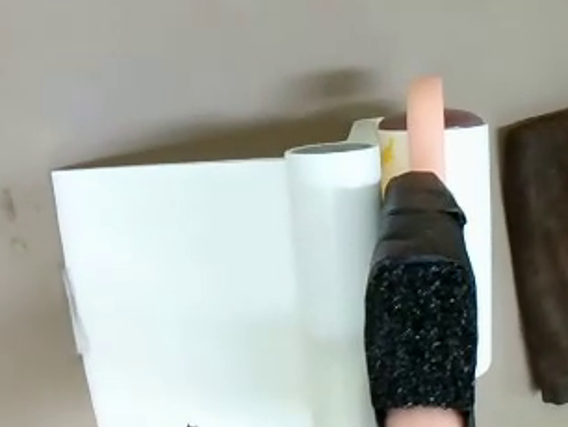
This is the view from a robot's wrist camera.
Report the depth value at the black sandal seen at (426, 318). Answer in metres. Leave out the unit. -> 0.115
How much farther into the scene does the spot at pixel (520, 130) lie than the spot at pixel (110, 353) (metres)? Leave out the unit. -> 0.097
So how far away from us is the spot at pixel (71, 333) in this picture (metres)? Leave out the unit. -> 0.230
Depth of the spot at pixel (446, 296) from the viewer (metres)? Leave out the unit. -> 0.114
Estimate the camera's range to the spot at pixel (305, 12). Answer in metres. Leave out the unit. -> 0.260
